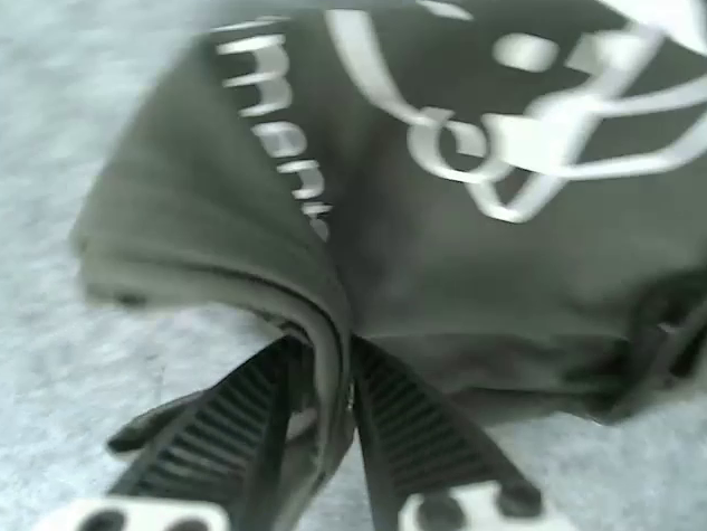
### depth check: the spot at pixel x=31, y=290 beyond the spot at pixel x=372, y=126?
Yep.

### Where along the depth axis is the spot at pixel x=360, y=357, counting from the camera (inches)? Digits only.
4.9

### What's the distance between the spot at pixel x=360, y=357 and the half-folded olive shirt at x=465, y=275 (inches)? Digits only.
2.3

### Tell me the distance from the viewpoint to the half-folded olive shirt at x=465, y=275. Measure in inches. Digits only.
6.6

### What's the camera's distance to the spot at pixel x=154, y=371 (inches)? Digits only.
7.8

### does the spot at pixel x=424, y=219 sit further than 4 inches away from the lens
Yep.

### The spot at pixel x=22, y=331 or the spot at pixel x=26, y=508: which one is farther away from the camera?
spot at pixel x=26, y=508

